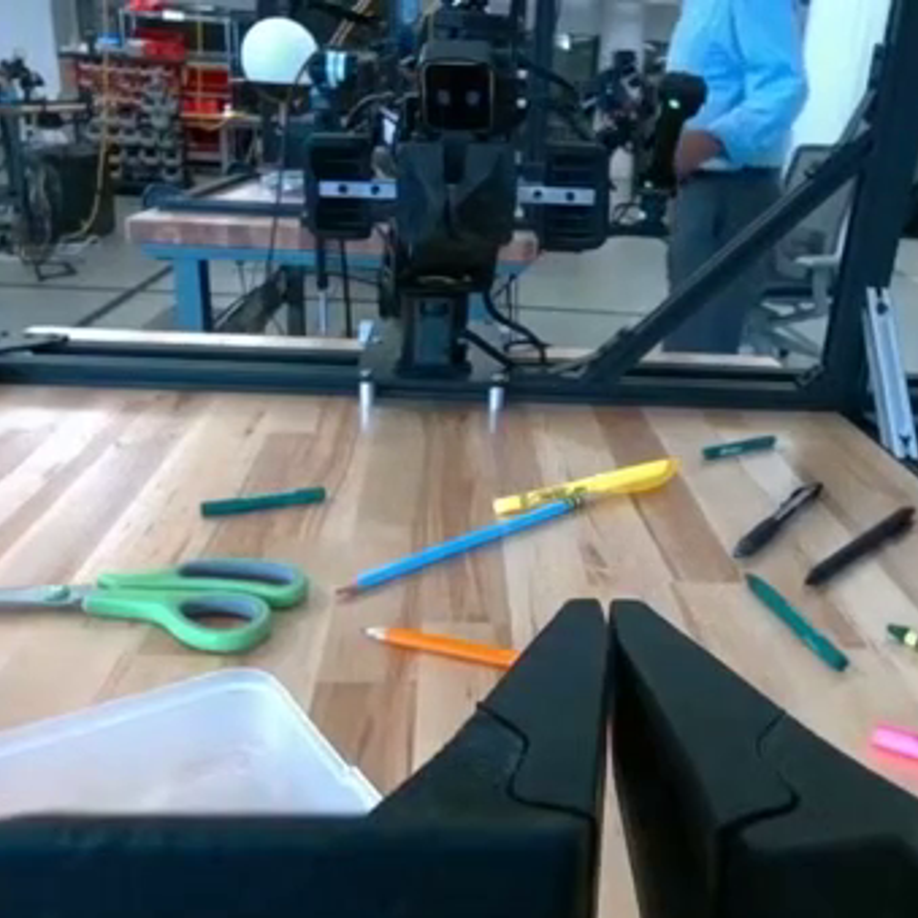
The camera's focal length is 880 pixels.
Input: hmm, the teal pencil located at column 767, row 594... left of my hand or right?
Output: right
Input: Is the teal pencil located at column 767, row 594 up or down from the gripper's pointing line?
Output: down
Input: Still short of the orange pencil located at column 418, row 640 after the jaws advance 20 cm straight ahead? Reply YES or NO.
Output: YES
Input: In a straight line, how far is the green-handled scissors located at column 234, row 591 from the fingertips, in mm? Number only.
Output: 361
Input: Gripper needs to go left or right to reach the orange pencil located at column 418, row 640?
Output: left
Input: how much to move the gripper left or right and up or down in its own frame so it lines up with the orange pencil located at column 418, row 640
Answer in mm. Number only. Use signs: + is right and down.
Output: -67, 152
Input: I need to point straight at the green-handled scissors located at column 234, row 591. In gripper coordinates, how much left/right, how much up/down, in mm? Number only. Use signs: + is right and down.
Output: -160, 137
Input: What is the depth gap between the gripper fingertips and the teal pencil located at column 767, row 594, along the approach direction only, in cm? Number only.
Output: 33.1
